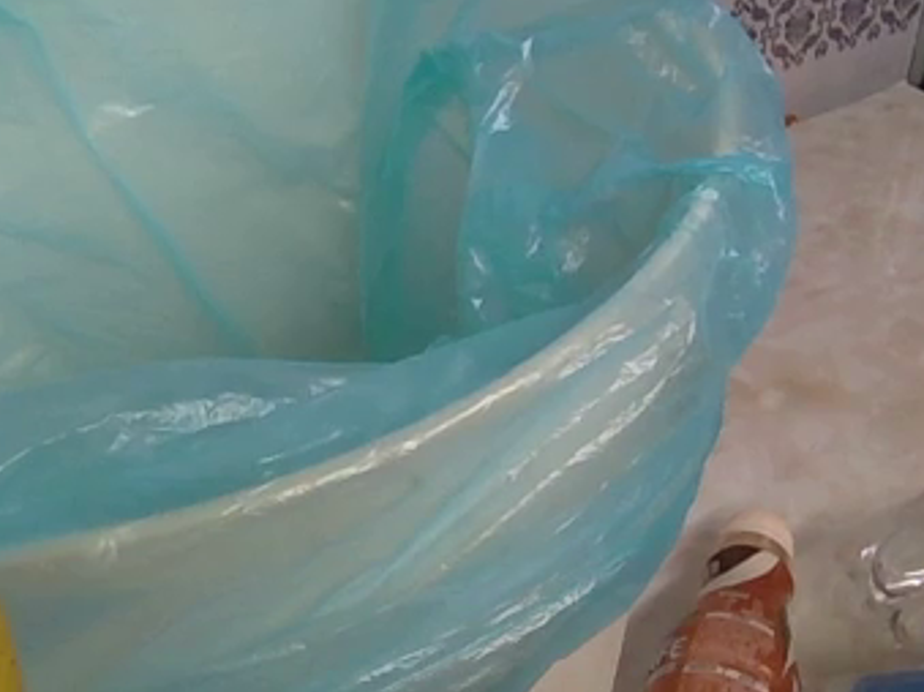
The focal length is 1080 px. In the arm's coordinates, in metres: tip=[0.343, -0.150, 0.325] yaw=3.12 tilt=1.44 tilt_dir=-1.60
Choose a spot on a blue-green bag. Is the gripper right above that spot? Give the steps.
Blue-green bag: pixel (175, 148)
Going straight down, the gripper lands: below the image
Offset right in the image ≈ -0.104 m
Offset up in the image ≈ 0.258 m
Image right, in the arm's axes = (cos(yaw), sin(yaw)) = (cos(3.12), sin(3.12)) = (-1.000, 0.022)
Image up, in the arm's axes = (-sin(yaw), cos(yaw)) = (-0.022, -1.000)
Move = offset right × image right + offset up × image up = -0.104 × (-1.000, 0.022) + 0.258 × (-0.022, -1.000) = (0.098, -0.260) m
Goal = tip + move = (0.343, -0.150) + (0.098, -0.260) = (0.441, -0.410) m
Length of the move = √(0.098² + (-0.260)²) = 0.278 m
Lined up (within 0.02 m)? 0.278 ≥ 0.02, so no
